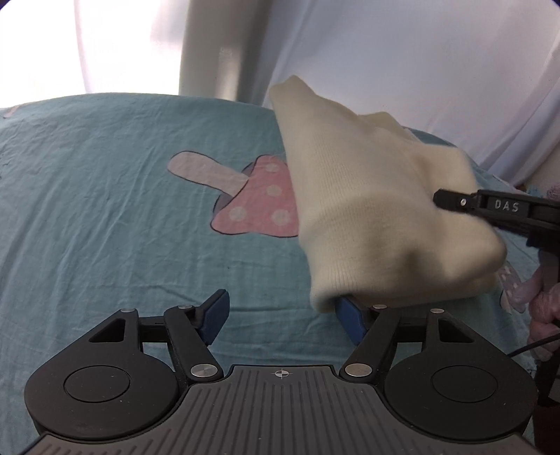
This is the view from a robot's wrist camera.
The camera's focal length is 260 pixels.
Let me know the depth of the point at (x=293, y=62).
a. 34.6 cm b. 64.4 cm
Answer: a. 34.6 cm
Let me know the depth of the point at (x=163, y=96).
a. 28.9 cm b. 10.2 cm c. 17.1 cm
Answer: a. 28.9 cm
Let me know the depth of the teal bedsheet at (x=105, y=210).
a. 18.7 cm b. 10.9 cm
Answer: a. 18.7 cm
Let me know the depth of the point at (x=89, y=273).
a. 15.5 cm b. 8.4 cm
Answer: a. 15.5 cm
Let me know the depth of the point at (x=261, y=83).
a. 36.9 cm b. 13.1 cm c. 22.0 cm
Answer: a. 36.9 cm
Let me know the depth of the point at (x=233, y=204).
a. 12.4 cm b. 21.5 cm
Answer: b. 21.5 cm
